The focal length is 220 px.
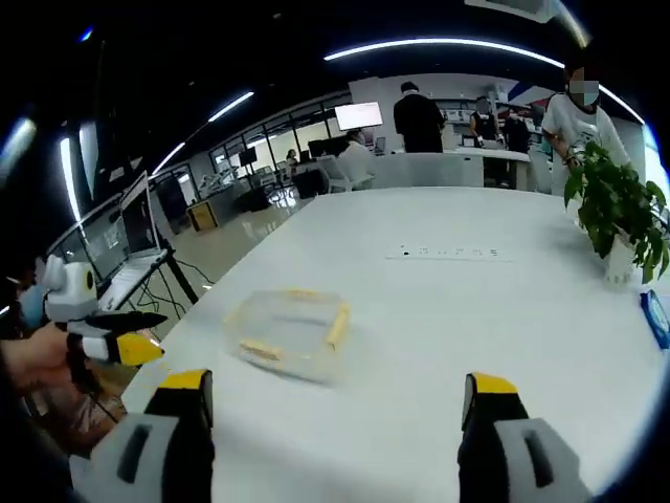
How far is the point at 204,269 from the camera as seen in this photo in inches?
101.35

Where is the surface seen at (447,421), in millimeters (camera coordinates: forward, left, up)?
(178, -124, -172)

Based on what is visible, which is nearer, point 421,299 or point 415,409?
point 415,409

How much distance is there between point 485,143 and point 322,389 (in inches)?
156.55

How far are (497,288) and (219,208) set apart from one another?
499.1cm

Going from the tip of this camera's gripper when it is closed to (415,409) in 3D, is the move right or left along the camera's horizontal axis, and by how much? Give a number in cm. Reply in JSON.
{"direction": "right", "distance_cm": 8.0}

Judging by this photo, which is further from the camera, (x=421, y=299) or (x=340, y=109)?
(x=340, y=109)

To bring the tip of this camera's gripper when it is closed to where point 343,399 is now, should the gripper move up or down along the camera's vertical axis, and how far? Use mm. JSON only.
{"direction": "down", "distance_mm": 108}

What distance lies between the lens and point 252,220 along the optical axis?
12.845 feet

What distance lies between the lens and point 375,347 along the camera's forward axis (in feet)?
0.973

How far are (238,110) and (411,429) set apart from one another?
5964 mm

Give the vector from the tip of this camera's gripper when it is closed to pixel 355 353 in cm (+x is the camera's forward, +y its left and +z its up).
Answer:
(16.7, -1.6, -6.6)

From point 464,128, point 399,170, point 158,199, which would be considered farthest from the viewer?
point 158,199

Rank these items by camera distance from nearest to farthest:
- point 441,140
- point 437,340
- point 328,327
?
point 437,340 → point 328,327 → point 441,140

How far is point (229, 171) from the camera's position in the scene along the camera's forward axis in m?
4.444

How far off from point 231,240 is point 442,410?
3.612 metres

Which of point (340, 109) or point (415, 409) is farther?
point (340, 109)

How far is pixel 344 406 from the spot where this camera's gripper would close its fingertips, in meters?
0.152

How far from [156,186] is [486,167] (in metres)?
7.295

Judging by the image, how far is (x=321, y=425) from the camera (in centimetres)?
21.2

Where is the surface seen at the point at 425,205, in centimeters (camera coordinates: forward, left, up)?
(70.4, -31.2, 21.6)

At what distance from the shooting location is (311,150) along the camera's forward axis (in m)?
4.334

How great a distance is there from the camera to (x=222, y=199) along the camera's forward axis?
166.38 inches

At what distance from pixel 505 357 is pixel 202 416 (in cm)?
32.5

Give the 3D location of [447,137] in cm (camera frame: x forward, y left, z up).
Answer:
(210.2, -136.2, 159.4)

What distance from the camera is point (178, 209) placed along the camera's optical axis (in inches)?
189.88

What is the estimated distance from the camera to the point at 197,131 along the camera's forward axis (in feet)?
11.720
